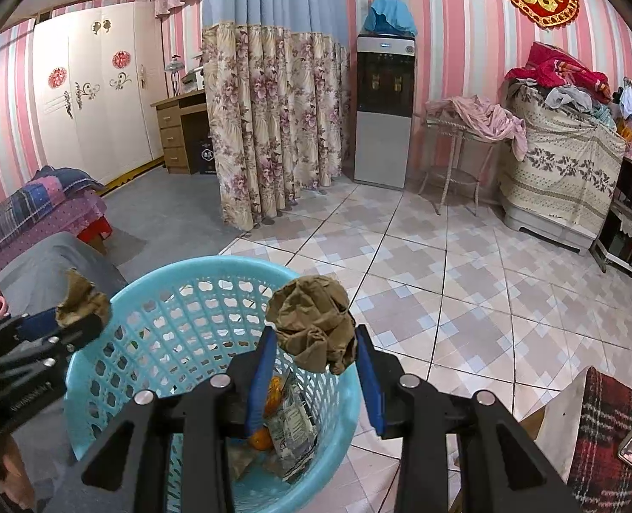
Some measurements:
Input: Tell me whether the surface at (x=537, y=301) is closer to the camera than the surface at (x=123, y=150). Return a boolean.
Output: True
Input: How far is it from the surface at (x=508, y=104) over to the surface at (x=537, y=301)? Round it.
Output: Roughly 127 centimeters.
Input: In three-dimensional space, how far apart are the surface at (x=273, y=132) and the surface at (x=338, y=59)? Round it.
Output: Roughly 75 centimeters.
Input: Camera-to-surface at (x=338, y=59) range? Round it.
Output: Roughly 125 centimeters.
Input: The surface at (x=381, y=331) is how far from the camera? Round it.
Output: Roughly 77 centimeters.
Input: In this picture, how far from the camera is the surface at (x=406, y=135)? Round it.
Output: Roughly 140 centimeters.
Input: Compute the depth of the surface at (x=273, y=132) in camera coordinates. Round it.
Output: Roughly 105 centimeters.
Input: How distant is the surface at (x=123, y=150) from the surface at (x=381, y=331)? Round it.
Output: Roughly 289 centimeters.
